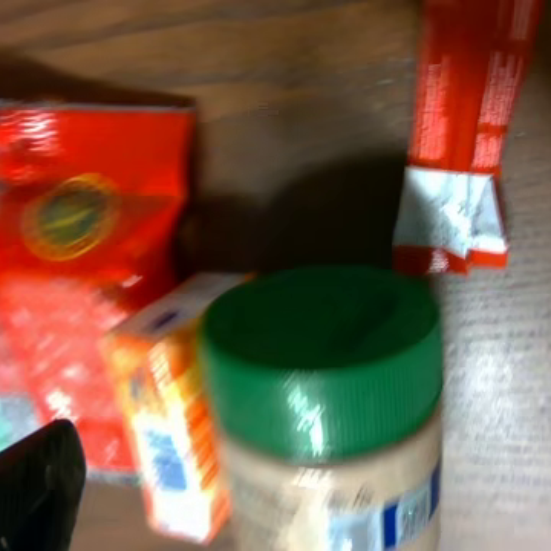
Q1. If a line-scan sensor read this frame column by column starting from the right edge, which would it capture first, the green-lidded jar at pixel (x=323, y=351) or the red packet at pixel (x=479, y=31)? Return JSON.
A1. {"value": "the red packet"}

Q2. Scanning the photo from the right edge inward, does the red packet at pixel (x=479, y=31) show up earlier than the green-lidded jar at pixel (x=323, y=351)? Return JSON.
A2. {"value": "yes"}

